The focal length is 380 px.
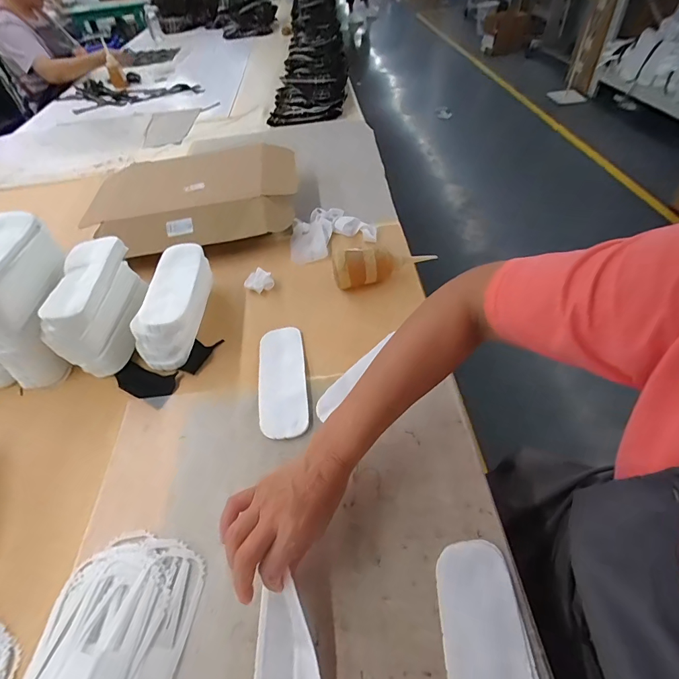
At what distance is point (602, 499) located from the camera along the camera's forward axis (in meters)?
0.29

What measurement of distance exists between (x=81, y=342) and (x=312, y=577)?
43.3 cm

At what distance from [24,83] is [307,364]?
211.6 cm

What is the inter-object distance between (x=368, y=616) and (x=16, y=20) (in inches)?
93.78

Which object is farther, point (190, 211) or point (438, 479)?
point (190, 211)

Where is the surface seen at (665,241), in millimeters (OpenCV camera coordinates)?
(210, -63, 244)

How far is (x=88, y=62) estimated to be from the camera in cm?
155.5

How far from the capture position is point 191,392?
1.800 feet

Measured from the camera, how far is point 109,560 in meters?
0.41

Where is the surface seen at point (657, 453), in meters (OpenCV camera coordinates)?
(0.210, 0.075, 0.250)

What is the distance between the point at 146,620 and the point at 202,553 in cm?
7.0

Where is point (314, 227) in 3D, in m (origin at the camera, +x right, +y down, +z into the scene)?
(-0.048, -0.217, 0.736)

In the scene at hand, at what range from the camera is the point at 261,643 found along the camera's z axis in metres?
0.35

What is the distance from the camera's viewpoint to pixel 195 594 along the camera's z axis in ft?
1.26

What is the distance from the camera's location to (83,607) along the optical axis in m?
0.38

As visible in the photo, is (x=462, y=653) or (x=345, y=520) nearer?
(x=462, y=653)

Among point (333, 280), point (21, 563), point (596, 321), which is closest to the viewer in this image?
point (596, 321)

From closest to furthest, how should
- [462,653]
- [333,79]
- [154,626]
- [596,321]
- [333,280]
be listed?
[596,321] < [462,653] < [154,626] < [333,280] < [333,79]

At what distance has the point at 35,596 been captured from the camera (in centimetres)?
39.7

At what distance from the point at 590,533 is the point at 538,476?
223mm

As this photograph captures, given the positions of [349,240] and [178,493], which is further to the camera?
[349,240]

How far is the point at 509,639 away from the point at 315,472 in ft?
0.72

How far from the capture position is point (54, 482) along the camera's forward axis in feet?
1.57
